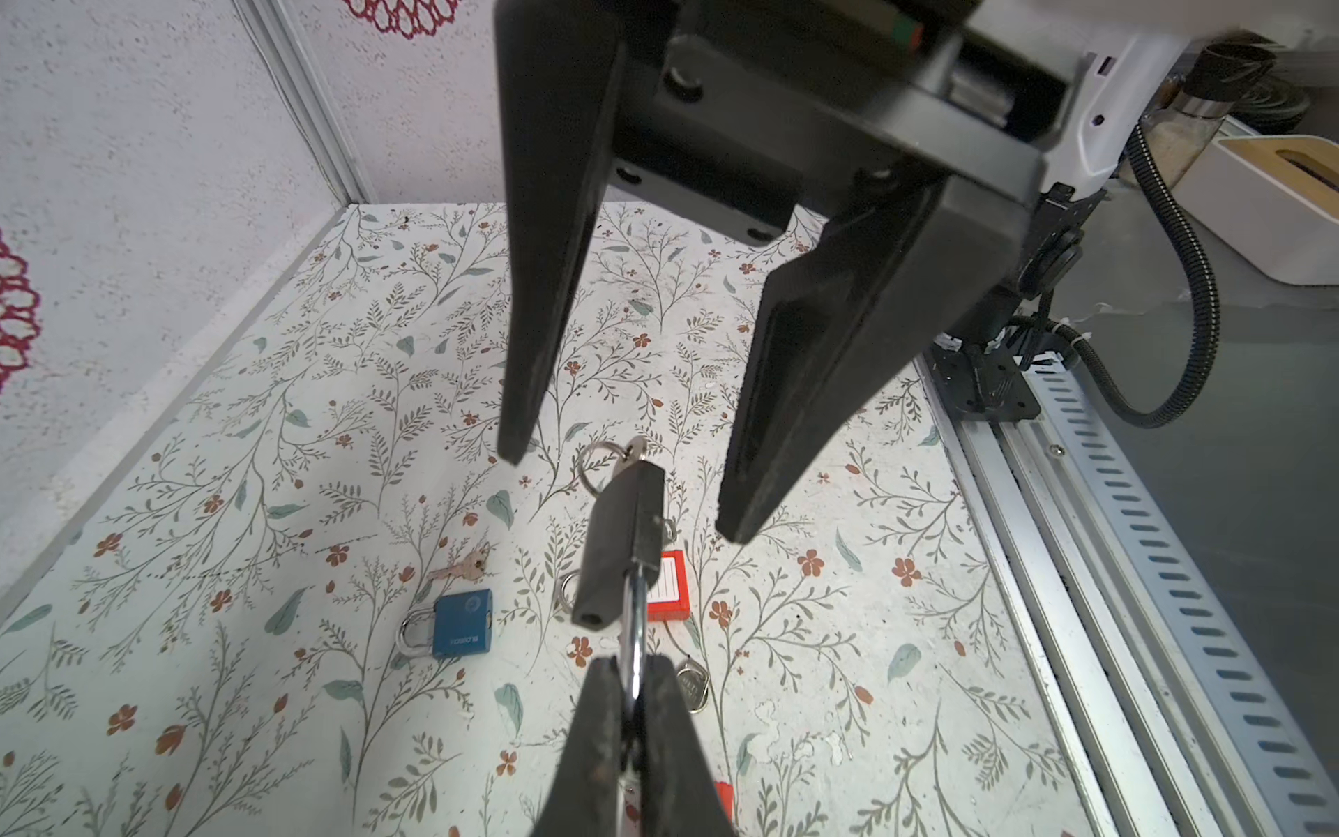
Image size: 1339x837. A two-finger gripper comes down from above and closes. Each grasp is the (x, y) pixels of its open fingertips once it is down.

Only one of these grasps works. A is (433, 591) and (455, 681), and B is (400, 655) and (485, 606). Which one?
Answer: A

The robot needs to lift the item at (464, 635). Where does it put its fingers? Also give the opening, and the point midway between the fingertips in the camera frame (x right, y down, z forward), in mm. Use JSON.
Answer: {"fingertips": [[438, 680], [448, 585]], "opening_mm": 58, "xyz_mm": [-124, 136, 315]}

